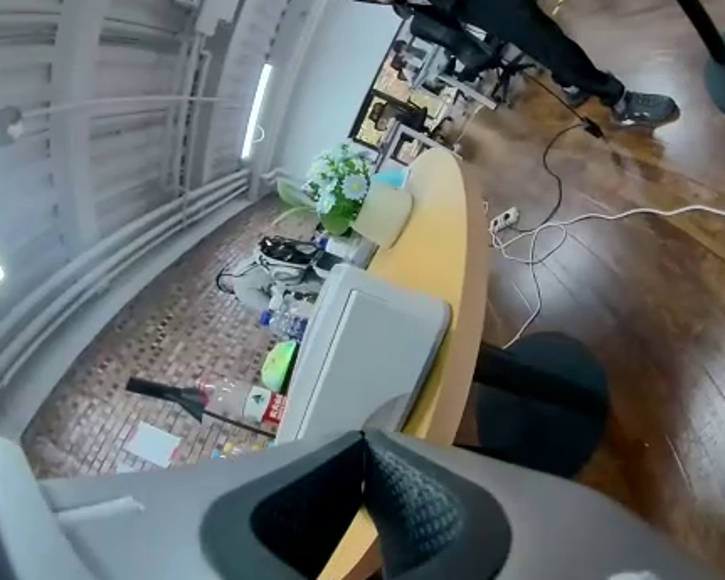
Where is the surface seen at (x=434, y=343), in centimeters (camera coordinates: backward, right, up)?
(-15.2, 4.5, -3.3)

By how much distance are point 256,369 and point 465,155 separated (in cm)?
271.0

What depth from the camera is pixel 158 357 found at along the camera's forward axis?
1.57m

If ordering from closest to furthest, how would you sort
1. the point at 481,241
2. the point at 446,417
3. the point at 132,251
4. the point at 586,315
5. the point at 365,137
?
the point at 446,417 < the point at 481,241 < the point at 586,315 < the point at 132,251 < the point at 365,137

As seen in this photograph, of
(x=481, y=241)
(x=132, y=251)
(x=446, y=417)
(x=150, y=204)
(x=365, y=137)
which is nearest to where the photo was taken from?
(x=446, y=417)

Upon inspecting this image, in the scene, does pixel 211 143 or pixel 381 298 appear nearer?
pixel 381 298

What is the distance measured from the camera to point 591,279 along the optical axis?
27.73 inches

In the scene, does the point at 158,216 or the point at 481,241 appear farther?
the point at 158,216

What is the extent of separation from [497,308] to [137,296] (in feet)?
9.04

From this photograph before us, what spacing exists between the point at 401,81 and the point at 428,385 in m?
4.25

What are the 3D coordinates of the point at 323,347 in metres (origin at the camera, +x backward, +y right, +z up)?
(-0.154, -0.024, -0.036)

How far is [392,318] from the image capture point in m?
0.15

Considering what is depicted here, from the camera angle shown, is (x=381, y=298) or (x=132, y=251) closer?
(x=381, y=298)

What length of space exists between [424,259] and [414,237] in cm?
7.2

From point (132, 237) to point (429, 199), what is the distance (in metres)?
2.74

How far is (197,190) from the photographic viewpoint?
2.60 metres

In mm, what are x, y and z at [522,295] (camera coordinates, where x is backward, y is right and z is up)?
(-1004, 699, -14)

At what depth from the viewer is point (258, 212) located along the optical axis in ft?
12.56

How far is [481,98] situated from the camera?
6.031 ft

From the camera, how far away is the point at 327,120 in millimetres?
3551

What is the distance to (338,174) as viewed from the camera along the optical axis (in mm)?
359

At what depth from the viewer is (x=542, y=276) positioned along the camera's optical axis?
93.5 centimetres

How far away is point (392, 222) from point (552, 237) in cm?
95.3
